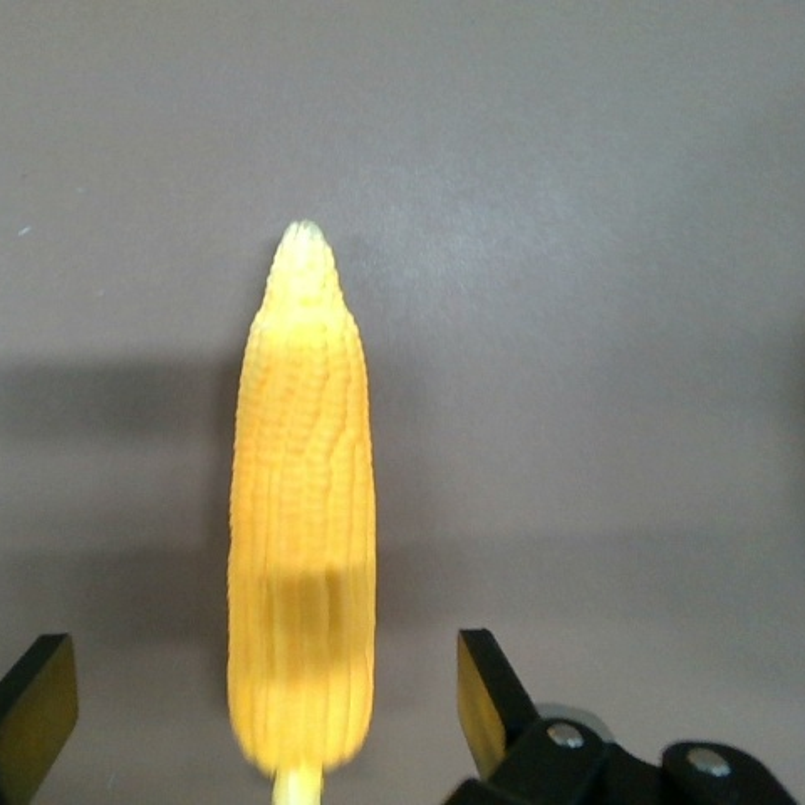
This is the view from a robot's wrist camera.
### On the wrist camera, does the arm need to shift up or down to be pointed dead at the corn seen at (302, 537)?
Up.

